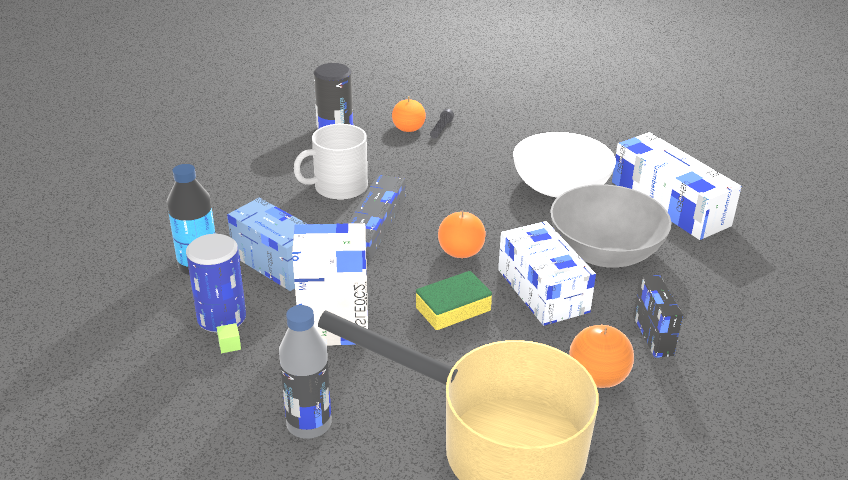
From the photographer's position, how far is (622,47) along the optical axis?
6.706 ft

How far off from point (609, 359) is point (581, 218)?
0.367 metres

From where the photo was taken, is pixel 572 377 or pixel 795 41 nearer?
pixel 572 377

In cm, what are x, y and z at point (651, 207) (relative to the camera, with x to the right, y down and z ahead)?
(34.7, -5.0, 144.0)

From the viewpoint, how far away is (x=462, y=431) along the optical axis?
1.019m

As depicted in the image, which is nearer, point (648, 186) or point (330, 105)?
point (648, 186)

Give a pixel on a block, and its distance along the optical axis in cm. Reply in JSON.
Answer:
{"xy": [228, 338], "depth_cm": 122.7}

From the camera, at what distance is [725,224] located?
4.850 feet

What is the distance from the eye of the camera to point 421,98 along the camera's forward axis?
1.837m

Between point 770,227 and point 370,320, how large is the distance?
663 mm

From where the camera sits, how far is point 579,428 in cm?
112.2

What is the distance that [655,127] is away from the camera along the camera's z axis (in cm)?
175.3

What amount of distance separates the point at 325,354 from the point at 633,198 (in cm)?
61.6

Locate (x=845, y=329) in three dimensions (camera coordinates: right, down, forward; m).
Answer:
(0.576, 0.122, 1.293)

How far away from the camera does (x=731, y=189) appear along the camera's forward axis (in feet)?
4.720

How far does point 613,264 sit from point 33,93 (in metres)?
1.179

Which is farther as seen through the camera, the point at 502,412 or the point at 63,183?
the point at 63,183

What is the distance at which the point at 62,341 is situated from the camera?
4.113 ft

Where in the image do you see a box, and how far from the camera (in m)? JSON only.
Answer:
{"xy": [265, 239], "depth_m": 1.327}
